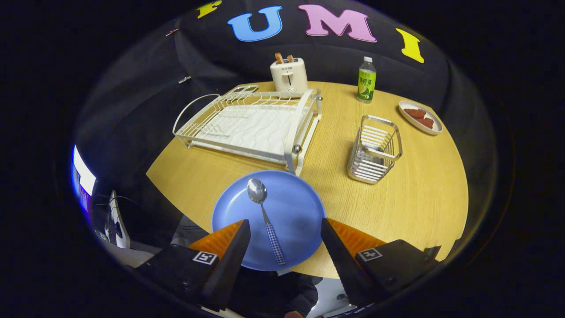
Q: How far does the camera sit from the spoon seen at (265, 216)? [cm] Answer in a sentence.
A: The spoon seen at (265, 216) has a depth from the camera of 23.2 centimetres.
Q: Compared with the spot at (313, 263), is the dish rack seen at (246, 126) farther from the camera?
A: Yes
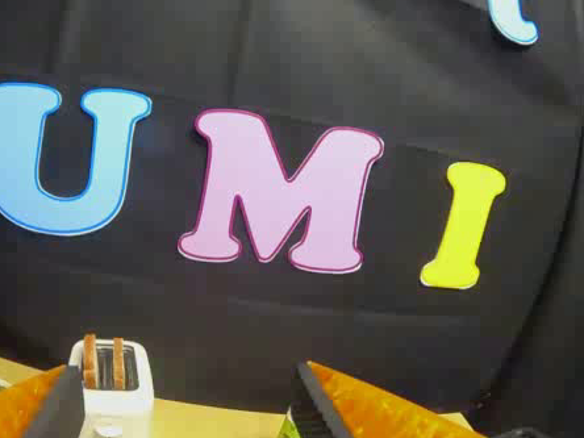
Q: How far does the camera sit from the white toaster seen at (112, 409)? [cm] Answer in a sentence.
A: The white toaster seen at (112, 409) has a depth from the camera of 46.1 centimetres.
